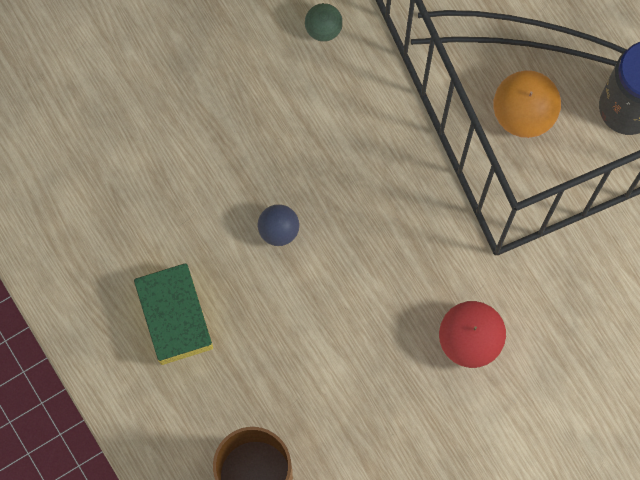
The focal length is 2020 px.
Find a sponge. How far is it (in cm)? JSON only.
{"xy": [173, 314], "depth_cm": 202.4}
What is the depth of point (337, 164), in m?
2.093
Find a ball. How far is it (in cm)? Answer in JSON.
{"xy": [278, 225], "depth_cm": 203.6}
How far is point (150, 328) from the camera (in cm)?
202.1
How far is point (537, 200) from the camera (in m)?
1.868
